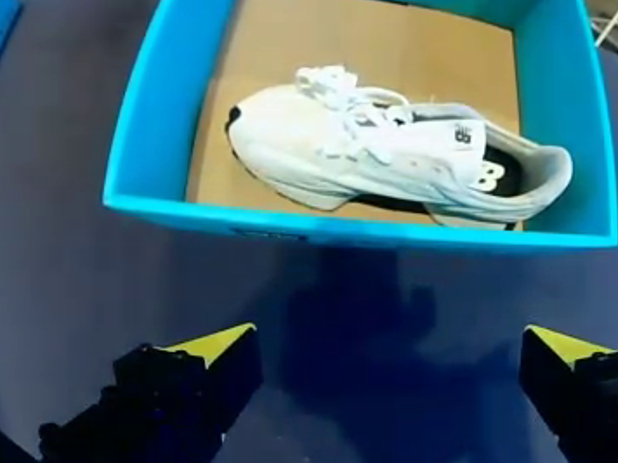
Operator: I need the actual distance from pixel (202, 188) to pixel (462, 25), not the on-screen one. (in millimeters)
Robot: about 355 millimeters
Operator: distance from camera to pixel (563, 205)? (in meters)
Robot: about 0.279 meters
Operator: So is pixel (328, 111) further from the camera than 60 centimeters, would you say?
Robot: no
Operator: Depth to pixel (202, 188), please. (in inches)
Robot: about 13.7 inches
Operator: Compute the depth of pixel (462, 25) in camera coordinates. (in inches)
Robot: about 14.4 inches
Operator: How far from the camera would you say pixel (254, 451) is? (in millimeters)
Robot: about 328 millimeters
